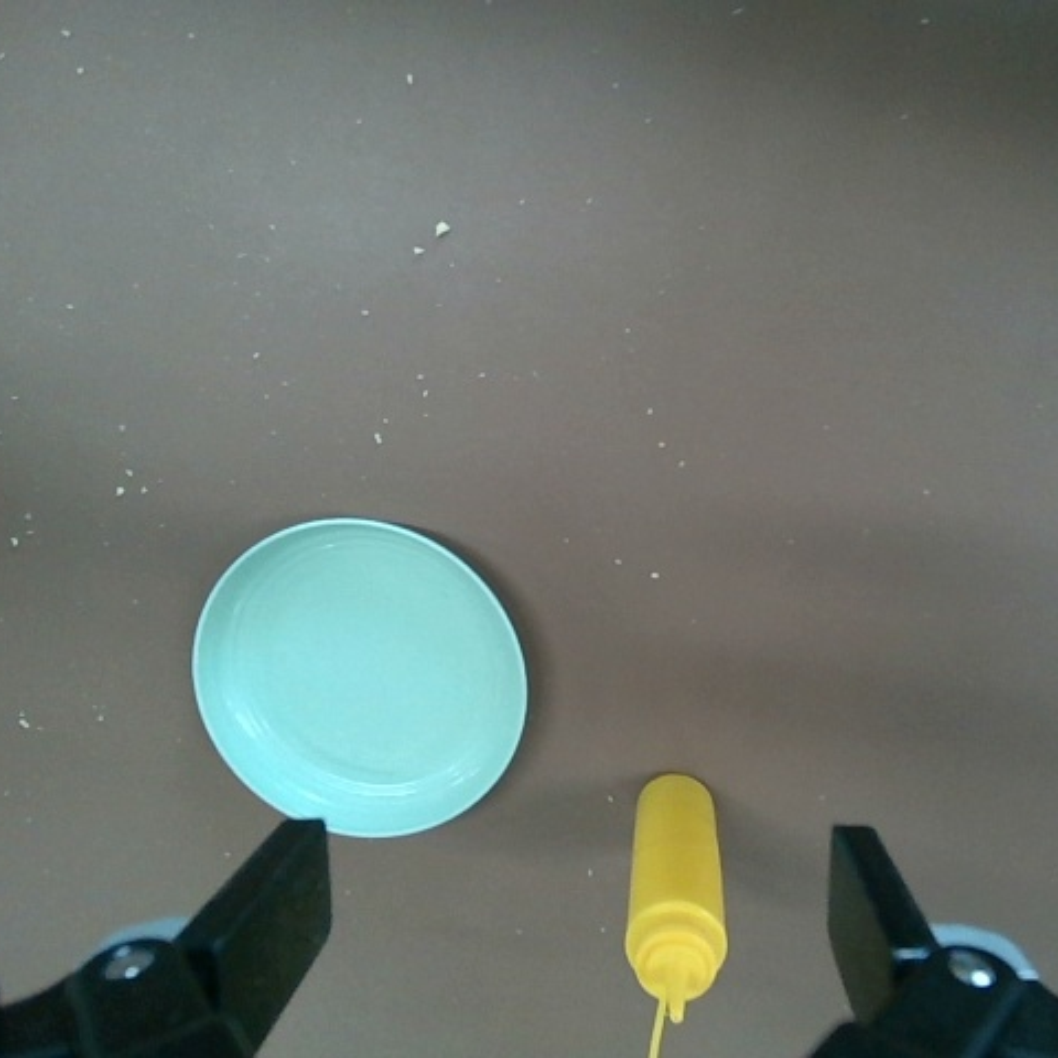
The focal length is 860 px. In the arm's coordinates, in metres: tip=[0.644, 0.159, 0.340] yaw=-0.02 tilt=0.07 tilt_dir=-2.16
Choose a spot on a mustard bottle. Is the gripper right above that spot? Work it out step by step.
Mustard bottle: pixel (675, 891)
Going straight down, the gripper lands at: (643, 531)
Offset right in the image ≈ 0.018 m
Offset up in the image ≈ -0.157 m
Image right, in the arm's axes = (cos(yaw), sin(yaw)) = (cos(-0.02), sin(-0.02)) = (1.000, -0.020)
Image up, in the arm's axes = (-sin(yaw), cos(yaw)) = (0.020, 1.000)
Move = offset right * image right + offset up * image up = 0.018 * (1.000, -0.020) + (-0.157) * (0.020, 1.000) = (0.015, -0.157) m
New position = tip + move = (0.644, 0.159) + (0.015, -0.157) = (0.659, 0.002) m
Length of the move = sqrt(0.015^2 + (-0.157)^2) = 0.158 m
Lined up (within 0.02 m)? 0.158 >= 0.02, so no
